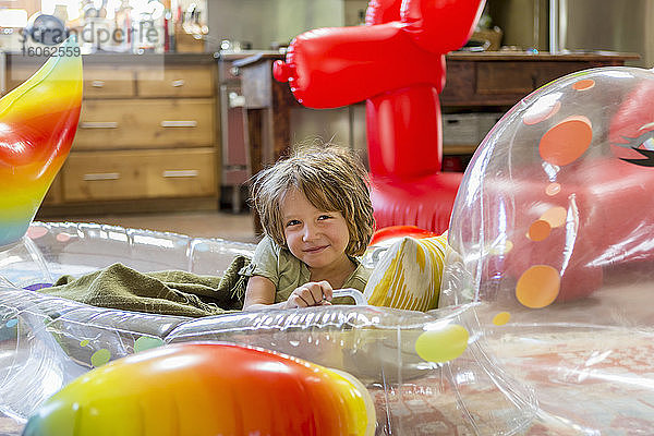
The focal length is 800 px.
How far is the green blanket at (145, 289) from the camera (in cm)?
127.0
